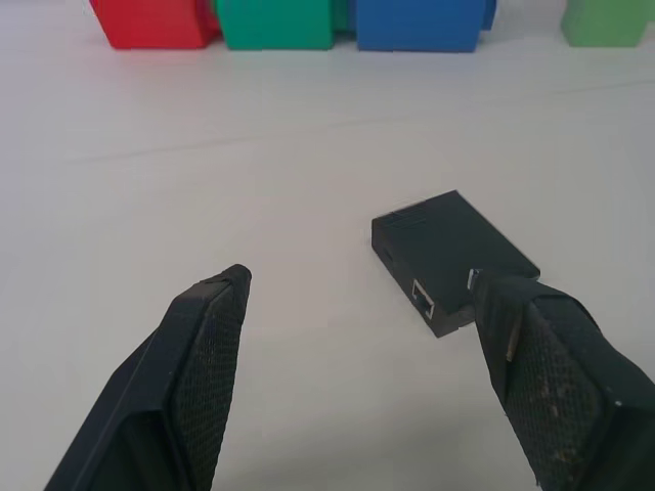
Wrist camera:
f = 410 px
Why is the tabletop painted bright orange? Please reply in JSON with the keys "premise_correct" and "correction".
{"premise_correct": false, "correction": "The tabletop is not orange; it is a pale, whitish colour."}
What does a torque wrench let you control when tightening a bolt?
It lets you control how much turning force is applied to the bolt.
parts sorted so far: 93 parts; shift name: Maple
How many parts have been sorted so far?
So far, 93 parts have been sorted.
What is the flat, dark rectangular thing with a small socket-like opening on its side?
It looks like a small black electronic device with a port in its side.
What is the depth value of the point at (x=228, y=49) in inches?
15.0in
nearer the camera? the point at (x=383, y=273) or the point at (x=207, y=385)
The point at (x=207, y=385)
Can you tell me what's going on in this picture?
A gripper's two dark fingers reach over a pale tabletop toward a small black box-shaped object, with a row of colourful containers along the far edge.
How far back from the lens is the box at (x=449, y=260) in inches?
6.5in
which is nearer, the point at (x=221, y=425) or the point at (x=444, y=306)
The point at (x=221, y=425)
